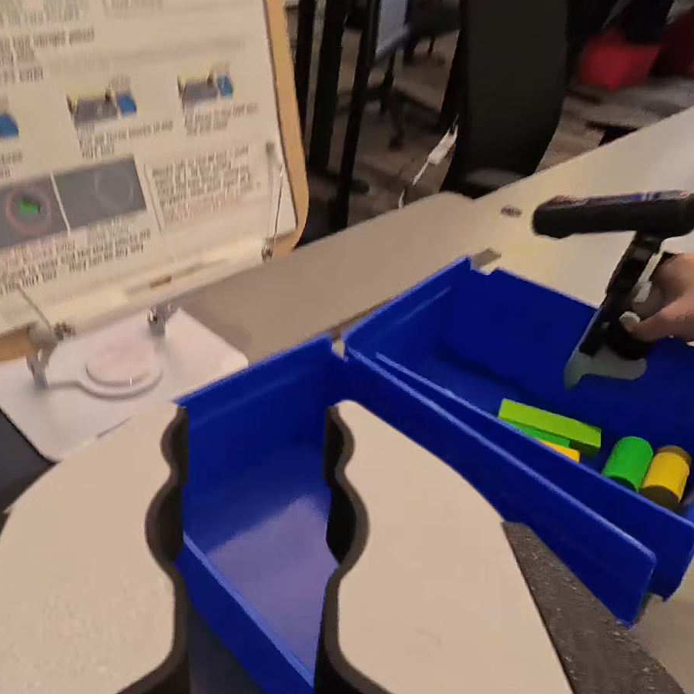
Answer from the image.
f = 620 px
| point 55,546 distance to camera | 3.1 inches |
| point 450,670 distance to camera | 2.7 inches |
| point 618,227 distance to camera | 22.2 inches |
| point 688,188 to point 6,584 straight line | 56.6 inches |
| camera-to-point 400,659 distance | 2.7 inches |
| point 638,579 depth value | 15.4 inches |
